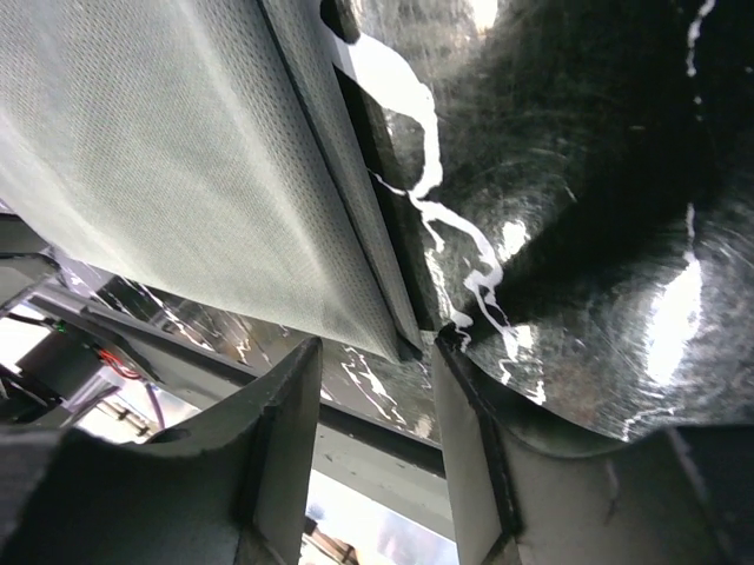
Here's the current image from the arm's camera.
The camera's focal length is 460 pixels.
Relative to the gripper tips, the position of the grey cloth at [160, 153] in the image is higher.
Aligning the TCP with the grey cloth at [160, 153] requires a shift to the left.
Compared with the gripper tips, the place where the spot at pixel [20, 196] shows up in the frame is higher.
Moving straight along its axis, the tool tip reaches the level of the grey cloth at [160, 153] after 33 millimeters.
